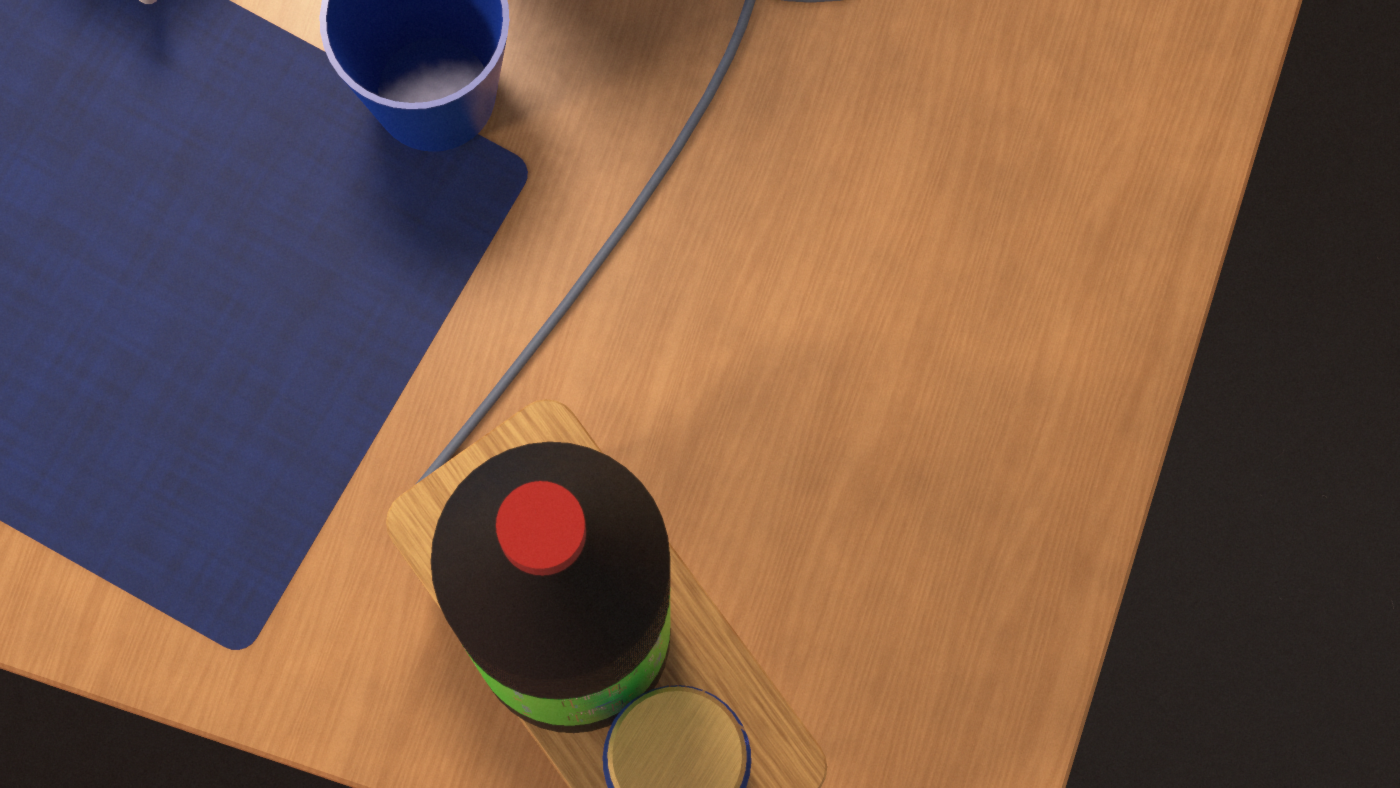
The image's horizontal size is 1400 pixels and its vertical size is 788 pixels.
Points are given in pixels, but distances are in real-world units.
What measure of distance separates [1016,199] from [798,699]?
275 millimetres

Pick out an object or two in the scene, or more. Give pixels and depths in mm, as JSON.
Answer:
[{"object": "bottle", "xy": [556, 583], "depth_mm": 937}]

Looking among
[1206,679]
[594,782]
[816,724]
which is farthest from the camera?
[1206,679]

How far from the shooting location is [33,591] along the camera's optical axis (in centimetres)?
130.9

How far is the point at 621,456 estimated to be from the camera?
1326mm

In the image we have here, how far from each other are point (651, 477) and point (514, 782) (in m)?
0.162

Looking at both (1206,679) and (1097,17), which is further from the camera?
(1206,679)

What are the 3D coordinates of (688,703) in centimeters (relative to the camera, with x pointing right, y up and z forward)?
(-0.5, -12.8, 111.2)

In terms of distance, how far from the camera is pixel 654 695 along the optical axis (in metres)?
1.113

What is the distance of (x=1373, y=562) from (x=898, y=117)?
1045 millimetres

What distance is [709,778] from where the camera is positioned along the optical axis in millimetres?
1106

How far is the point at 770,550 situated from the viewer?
1.317m

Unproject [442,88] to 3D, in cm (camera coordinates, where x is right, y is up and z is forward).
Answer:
(-13.0, 15.4, 135.9)

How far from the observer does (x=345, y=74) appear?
1.250 m

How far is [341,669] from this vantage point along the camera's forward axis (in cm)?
130.2

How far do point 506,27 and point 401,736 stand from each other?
1.121 feet

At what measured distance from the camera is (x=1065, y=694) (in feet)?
4.277

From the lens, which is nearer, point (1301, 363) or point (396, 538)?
point (396, 538)
